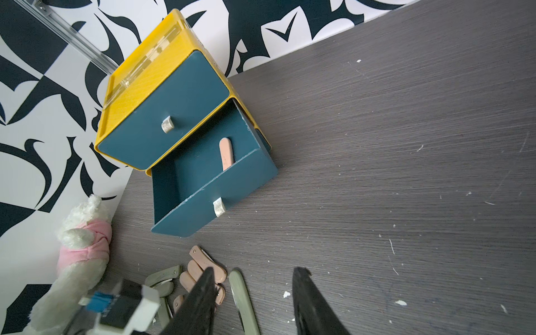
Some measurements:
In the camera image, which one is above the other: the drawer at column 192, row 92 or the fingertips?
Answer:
the drawer at column 192, row 92
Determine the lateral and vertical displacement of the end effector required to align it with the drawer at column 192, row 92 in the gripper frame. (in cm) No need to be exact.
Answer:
left by 9 / up by 6
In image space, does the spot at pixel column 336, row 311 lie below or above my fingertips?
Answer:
below
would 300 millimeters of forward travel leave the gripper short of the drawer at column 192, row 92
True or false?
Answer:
false
